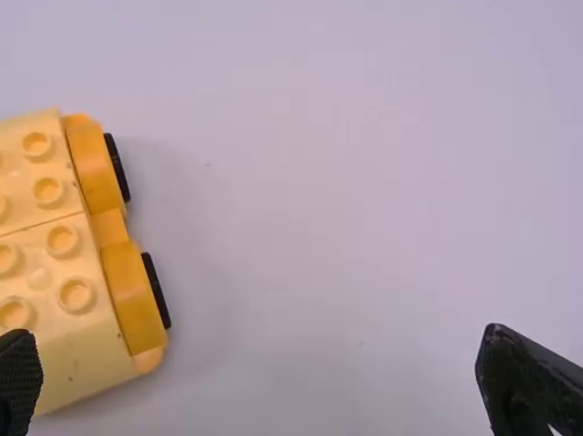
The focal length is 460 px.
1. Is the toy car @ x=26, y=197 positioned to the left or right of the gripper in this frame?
Left
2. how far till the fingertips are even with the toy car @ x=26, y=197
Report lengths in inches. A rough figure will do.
2 inches
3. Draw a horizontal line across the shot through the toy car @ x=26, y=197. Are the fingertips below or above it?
Below
